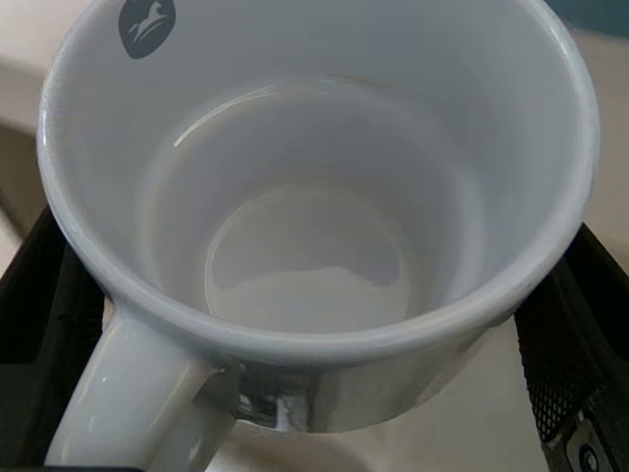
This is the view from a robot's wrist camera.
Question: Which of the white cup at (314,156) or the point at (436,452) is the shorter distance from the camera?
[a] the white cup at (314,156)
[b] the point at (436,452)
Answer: a

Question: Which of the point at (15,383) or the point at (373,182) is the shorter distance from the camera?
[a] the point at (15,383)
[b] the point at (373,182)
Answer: a

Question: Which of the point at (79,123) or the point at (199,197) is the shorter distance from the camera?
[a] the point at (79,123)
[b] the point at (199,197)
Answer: a

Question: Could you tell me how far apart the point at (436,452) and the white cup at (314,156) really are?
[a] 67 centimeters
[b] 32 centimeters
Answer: a

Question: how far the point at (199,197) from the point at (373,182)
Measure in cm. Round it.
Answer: 4 centimeters

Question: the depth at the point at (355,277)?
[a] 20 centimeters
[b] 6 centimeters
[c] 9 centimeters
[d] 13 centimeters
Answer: d

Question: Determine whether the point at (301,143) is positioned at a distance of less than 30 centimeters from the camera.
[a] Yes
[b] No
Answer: a

